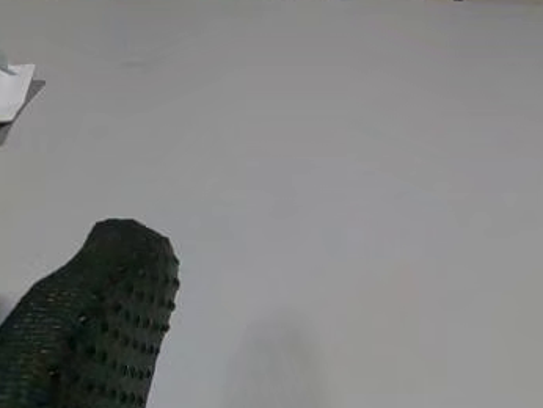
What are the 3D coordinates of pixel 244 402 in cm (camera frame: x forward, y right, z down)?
(19.1, -0.8, 5.9)

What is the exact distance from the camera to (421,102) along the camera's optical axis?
0.355m

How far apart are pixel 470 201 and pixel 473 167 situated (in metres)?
0.030

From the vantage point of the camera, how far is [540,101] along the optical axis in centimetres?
34.7

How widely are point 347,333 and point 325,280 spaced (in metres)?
0.028

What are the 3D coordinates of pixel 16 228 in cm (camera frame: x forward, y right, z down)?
(27.5, -10.4, 1.0)

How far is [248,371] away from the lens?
200 mm

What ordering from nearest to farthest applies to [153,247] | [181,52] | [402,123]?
[153,247], [402,123], [181,52]

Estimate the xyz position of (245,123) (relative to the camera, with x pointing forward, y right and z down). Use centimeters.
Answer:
(34.5, -1.3, -4.4)

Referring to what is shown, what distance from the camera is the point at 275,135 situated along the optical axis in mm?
330

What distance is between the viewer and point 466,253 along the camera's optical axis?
239 millimetres

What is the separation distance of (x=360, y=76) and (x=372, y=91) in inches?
1.01

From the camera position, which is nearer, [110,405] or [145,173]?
[110,405]

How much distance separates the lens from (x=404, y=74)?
38.9 cm

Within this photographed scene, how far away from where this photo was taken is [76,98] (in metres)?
0.387

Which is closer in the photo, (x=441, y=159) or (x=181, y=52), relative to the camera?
(x=441, y=159)

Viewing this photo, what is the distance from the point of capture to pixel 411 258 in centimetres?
23.9

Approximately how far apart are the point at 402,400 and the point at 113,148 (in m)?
0.205

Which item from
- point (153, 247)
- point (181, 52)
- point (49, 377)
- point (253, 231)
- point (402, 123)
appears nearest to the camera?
point (49, 377)

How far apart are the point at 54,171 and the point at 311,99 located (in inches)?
5.63

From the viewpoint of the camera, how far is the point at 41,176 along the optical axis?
0.310 meters

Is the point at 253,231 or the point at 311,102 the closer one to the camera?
the point at 253,231

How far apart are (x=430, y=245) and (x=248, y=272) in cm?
7.1
